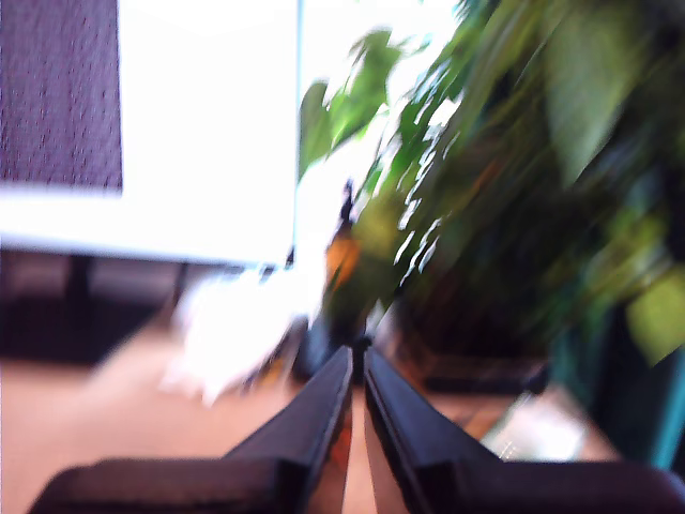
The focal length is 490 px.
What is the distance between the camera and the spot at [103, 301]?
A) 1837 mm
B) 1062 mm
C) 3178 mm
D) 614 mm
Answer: D
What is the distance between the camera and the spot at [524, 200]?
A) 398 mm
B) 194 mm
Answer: A
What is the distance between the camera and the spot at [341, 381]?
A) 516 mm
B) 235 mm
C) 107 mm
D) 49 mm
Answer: C
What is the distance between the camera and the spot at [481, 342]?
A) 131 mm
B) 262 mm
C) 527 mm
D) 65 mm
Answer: C
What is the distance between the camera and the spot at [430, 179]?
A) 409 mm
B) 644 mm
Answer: A
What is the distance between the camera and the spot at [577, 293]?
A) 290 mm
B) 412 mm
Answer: B
